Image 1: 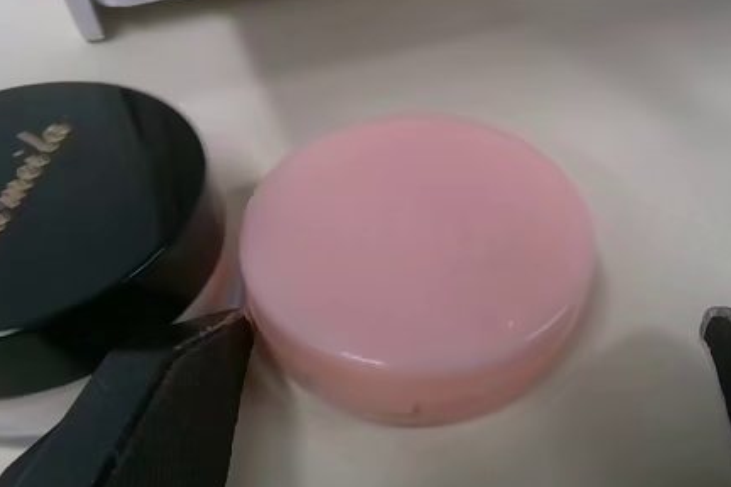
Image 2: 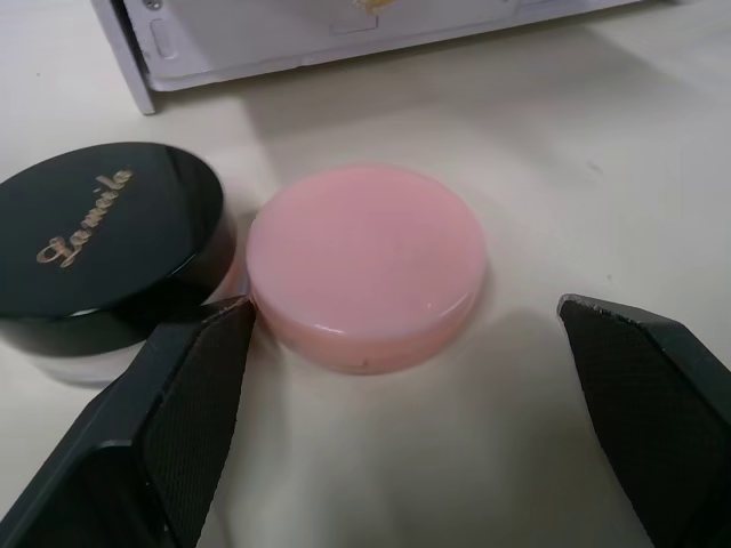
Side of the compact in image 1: left.
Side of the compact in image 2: left.
